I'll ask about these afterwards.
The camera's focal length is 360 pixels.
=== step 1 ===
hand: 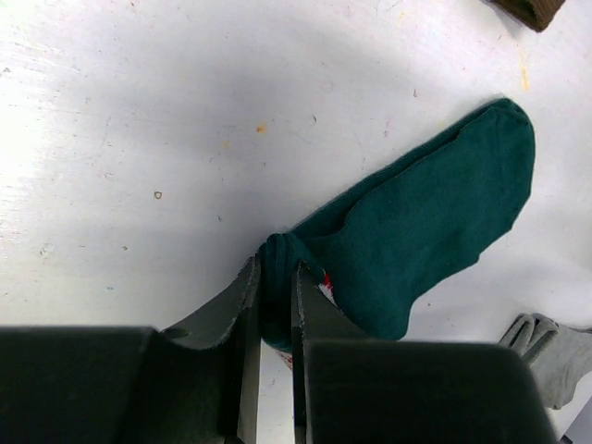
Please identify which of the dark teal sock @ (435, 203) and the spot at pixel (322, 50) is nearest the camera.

the spot at pixel (322, 50)

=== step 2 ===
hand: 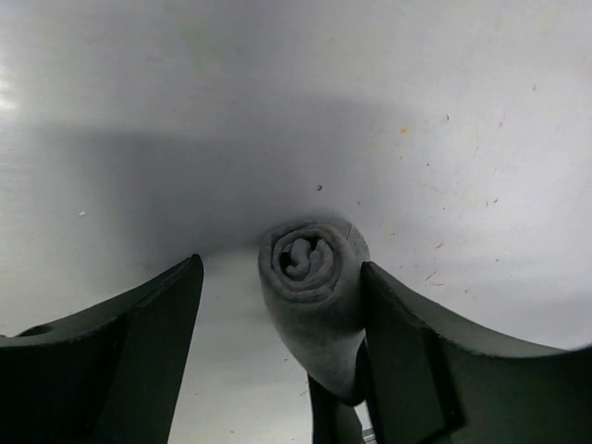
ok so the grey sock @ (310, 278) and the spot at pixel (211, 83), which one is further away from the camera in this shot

the grey sock @ (310, 278)

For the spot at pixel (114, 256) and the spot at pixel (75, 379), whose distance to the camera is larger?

the spot at pixel (114, 256)

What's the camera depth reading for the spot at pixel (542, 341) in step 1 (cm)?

28.4 centimeters

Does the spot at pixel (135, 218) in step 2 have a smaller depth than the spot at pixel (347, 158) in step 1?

yes

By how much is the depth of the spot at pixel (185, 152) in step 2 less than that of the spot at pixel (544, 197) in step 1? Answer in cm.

11.1 centimeters

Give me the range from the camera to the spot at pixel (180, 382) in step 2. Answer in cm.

12.4 centimeters

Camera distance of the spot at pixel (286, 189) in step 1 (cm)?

14.8 centimeters

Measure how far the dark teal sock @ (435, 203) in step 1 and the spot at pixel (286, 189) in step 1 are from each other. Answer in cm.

8.1 centimeters

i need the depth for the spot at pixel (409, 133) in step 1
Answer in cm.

16.3 centimeters

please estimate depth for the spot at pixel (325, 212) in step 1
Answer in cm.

15.9 centimeters

